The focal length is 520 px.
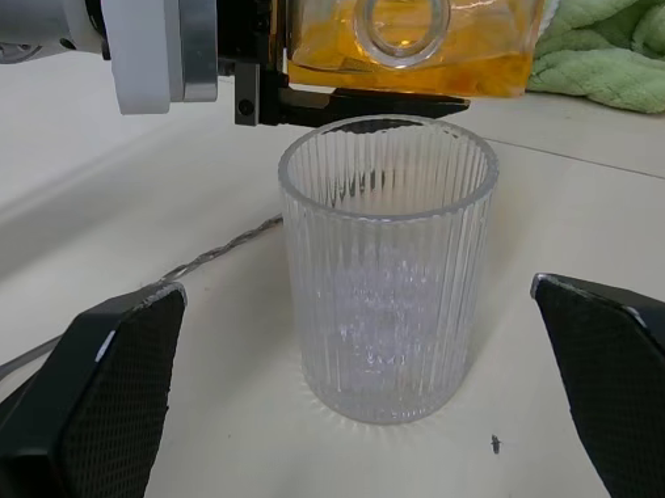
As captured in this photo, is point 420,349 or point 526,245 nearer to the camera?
point 420,349

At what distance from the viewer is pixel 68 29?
0.18 metres

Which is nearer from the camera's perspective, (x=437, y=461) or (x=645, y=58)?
(x=437, y=461)

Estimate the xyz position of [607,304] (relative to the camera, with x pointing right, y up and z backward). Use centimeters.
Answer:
(4.2, -0.9, -7.9)

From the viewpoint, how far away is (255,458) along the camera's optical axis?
7.27 inches

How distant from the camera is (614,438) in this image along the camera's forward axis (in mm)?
80

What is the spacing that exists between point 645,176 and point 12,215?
0.40 m

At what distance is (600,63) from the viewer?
0.39m

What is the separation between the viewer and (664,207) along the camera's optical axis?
293 mm

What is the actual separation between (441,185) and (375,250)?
0.162 ft

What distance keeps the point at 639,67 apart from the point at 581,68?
0.123ft

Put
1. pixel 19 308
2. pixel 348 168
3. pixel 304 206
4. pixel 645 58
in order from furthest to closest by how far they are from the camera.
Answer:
pixel 645 58 → pixel 19 308 → pixel 348 168 → pixel 304 206

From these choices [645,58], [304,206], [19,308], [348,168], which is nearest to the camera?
[304,206]

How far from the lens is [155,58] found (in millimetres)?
158

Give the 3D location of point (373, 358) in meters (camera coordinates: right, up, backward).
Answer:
(0.013, -0.036, -0.170)

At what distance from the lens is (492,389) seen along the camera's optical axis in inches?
8.03

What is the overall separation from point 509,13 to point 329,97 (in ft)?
0.23

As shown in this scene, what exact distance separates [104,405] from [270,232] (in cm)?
22.9

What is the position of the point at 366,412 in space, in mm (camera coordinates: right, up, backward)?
(13, -60, -188)

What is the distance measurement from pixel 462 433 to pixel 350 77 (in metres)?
0.13

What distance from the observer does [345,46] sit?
6.61 inches

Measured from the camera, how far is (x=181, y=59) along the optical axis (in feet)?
0.53

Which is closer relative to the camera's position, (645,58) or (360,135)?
(360,135)
